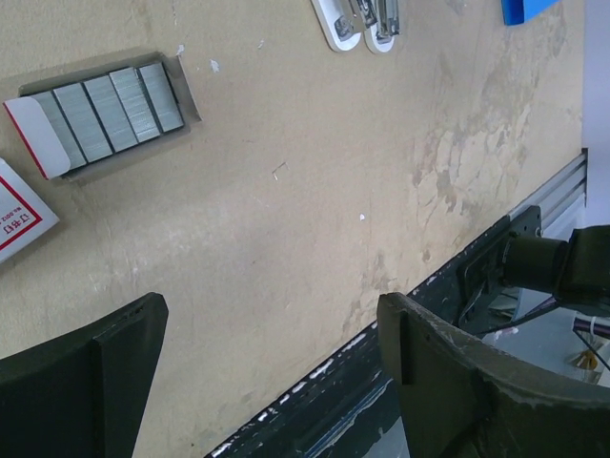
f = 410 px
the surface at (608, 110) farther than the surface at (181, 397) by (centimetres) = 37.5
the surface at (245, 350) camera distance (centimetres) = 27.8
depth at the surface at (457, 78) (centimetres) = 40.4
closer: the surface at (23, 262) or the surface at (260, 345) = surface at (23, 262)
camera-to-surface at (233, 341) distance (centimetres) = 27.0
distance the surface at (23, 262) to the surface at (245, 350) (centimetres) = 14.5
